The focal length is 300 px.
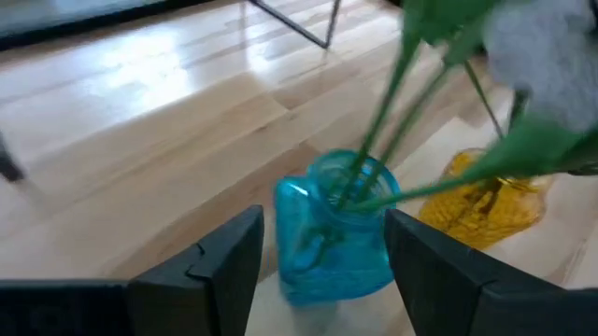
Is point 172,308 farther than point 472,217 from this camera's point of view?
No

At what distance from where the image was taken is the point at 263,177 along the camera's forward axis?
296 mm

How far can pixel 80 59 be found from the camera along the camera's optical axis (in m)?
0.365

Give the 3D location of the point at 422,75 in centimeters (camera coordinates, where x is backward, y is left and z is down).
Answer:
(-44.8, -18.1, -14.2)

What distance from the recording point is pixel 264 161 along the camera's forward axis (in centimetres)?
30.9

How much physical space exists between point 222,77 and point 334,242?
0.968ft

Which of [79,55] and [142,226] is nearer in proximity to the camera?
[142,226]

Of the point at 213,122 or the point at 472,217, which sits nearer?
the point at 472,217

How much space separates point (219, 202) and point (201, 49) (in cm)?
24.7

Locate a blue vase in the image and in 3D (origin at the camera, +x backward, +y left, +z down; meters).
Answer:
(335,234), at (-0.153, -0.017, 0.032)

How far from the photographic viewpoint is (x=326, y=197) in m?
0.146

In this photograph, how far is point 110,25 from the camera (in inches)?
16.36

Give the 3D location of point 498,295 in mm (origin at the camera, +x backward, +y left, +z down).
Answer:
(-54, -36, 23)

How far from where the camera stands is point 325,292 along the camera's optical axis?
168 millimetres

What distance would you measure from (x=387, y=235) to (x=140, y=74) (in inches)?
14.57

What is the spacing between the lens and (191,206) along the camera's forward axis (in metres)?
0.266

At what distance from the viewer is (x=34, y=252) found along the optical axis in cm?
22.5

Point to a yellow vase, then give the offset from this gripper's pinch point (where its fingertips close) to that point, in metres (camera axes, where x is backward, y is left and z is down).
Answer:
(486, 200), offset (-0.119, -0.131, 0.004)

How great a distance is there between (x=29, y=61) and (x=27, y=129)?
117mm
